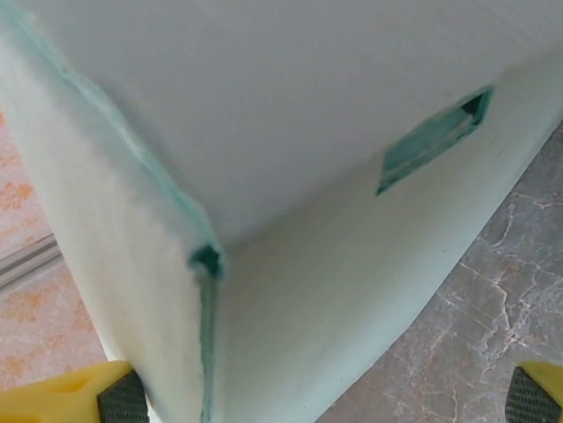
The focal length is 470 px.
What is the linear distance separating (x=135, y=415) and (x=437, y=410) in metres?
0.171

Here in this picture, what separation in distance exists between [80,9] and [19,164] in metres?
0.601

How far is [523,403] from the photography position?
83mm

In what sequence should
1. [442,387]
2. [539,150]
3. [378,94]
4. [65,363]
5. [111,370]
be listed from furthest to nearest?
[65,363] > [442,387] > [539,150] > [111,370] > [378,94]

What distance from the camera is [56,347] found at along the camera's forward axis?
0.697 m

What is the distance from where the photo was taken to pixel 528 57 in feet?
0.210

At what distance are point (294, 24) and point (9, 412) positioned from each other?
70 millimetres

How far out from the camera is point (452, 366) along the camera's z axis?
191mm

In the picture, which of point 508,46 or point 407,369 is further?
point 407,369

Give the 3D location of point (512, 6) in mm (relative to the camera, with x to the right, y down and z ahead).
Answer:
(36, -32, 69)

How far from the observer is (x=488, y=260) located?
148mm

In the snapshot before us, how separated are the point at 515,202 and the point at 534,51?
0.075 metres

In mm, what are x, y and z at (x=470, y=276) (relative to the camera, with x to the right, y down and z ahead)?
(65, 22, 158)

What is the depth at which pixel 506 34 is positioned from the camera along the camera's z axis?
65 millimetres

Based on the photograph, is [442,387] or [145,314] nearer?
[145,314]

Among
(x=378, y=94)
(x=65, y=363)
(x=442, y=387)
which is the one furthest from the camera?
(x=65, y=363)

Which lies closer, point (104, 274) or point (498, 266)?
point (104, 274)

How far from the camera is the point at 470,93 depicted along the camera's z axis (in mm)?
59

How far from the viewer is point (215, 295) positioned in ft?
0.162

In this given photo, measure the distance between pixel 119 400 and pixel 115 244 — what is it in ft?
0.119

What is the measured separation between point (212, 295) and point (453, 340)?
0.158 m

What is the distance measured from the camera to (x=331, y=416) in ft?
1.048

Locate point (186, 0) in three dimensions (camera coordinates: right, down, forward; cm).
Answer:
(-1.2, -2.8, 6.3)
